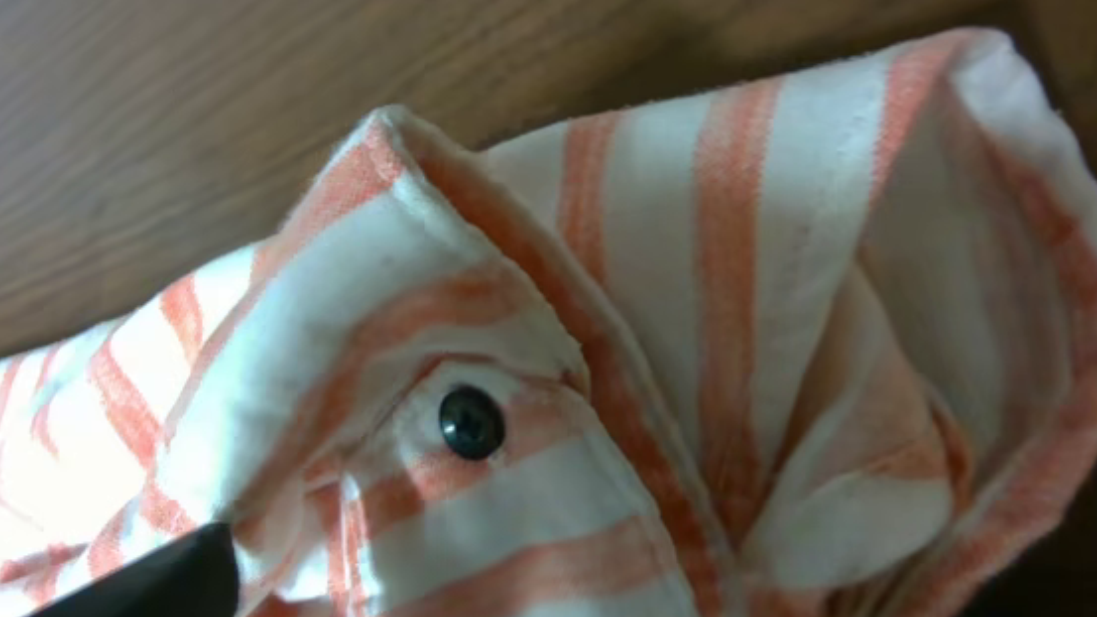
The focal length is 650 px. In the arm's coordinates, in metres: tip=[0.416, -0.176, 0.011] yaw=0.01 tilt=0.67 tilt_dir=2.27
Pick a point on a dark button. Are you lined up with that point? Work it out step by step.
Dark button: at (469, 423)
Spot straight below the gripper: (544, 582)
Offset right in the image ≈ -0.008 m
Offset up in the image ≈ 0.023 m
Image right, in the arm's axes = (cos(yaw), sin(yaw)) = (cos(0.01), sin(0.01)) = (1.000, 0.010)
Image up, in the arm's axes = (-sin(yaw), cos(yaw)) = (-0.010, 1.000)
Move = offset right * image right + offset up * image up = -0.008 * (1.000, 0.010) + 0.023 * (-0.010, 1.000) = (-0.008, 0.023) m
Target = tip + move = (0.416, -0.176) + (-0.008, 0.023) = (0.408, -0.153) m
Length of the move = sqrt((-0.008)^2 + 0.023^2) = 0.024 m
Lined up (within 0.02 m)? 0.024 >= 0.02, so no
